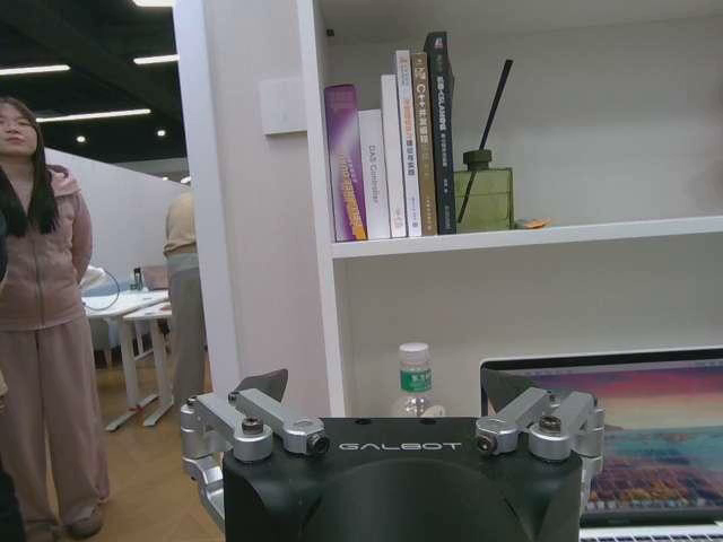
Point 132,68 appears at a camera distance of 4.856 m.
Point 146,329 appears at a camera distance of 3.817 m.
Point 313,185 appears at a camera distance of 0.535 m.
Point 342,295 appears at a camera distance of 0.661 m.
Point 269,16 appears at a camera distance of 0.753 m.
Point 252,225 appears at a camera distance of 0.792 m.
